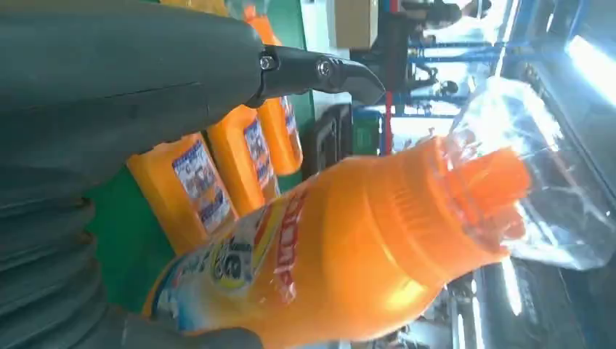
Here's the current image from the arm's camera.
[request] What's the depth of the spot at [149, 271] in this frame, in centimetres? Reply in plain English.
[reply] The range from the camera to the spot at [149, 271] is 33.7 centimetres.
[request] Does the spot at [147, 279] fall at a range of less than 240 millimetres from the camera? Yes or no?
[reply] no
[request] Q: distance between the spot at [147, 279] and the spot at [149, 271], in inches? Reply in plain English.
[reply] Going straight from the spot at [147, 279] to the spot at [149, 271] covers 0.3 inches.
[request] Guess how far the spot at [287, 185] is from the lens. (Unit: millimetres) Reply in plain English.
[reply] Seen from the camera, the spot at [287, 185] lies at a depth of 683 millimetres.
